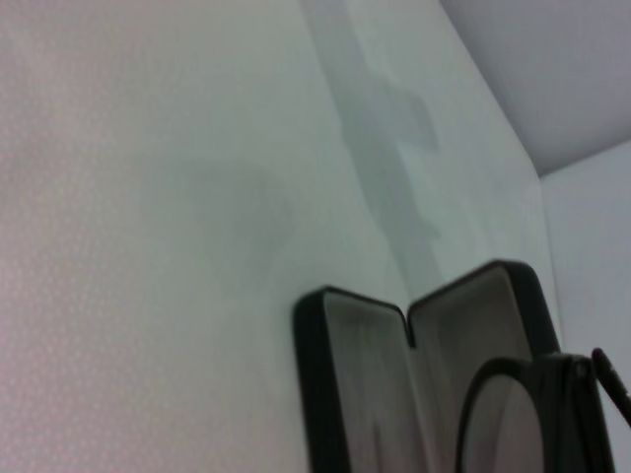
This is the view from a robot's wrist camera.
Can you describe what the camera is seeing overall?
The view is tilted and mostly filled by a pale, plain surface with a pinkish tint on the left and soft shadows across it. Dark-edged grey shapes and a rounded black part sit toward the lower right.
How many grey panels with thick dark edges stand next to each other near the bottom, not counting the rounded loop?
Two.
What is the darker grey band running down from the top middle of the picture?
It looks like a shadow falling across the pale surface.
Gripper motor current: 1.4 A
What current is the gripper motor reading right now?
1.4 A.
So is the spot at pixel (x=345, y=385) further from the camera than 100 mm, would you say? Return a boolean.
true
